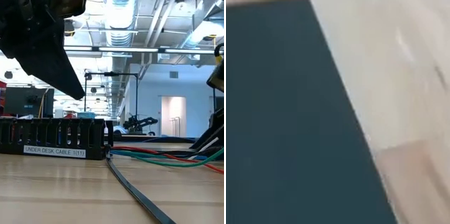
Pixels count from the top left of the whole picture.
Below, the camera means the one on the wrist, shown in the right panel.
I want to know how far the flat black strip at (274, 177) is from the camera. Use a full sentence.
The distance from the camera to the flat black strip at (274, 177) is 4.0 inches.
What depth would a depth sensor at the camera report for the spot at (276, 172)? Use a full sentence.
From the lens, the spot at (276, 172) is about 4.0 inches away.
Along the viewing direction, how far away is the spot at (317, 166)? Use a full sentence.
The camera's distance to the spot at (317, 166) comes out to 4.1 inches.
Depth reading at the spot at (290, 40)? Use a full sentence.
In camera coordinates, the spot at (290, 40) has a depth of 5.1 inches.
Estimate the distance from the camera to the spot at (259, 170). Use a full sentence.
From where the picture was taken, the spot at (259, 170) is about 4.0 inches away.
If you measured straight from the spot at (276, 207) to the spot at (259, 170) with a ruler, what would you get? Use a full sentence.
The spot at (259, 170) lies at a distance from the spot at (276, 207) of about 0.4 inches.
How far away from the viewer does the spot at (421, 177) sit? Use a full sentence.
From the lens, the spot at (421, 177) is about 4.4 inches away.
